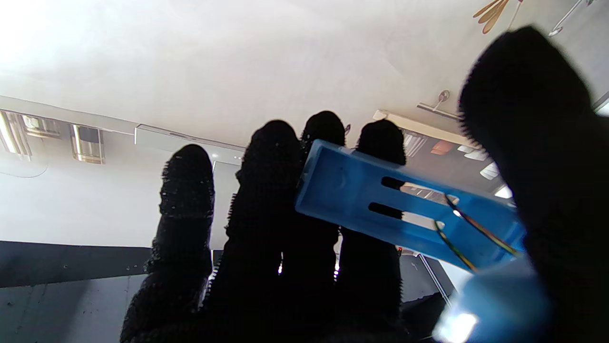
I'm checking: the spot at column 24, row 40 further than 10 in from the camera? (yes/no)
Yes
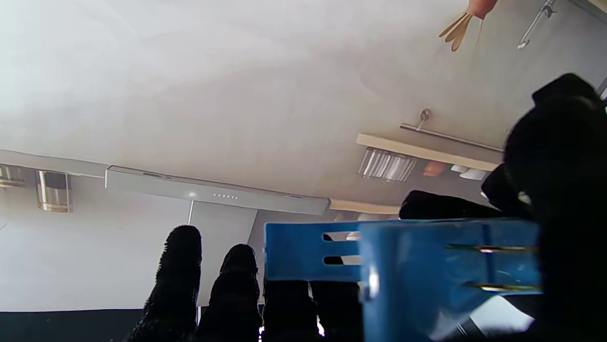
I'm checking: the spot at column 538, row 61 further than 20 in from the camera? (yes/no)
Yes
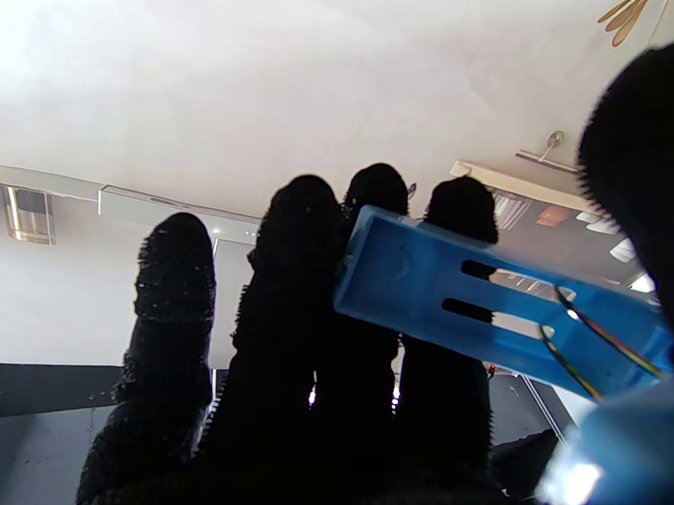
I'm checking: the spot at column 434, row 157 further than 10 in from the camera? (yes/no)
Yes
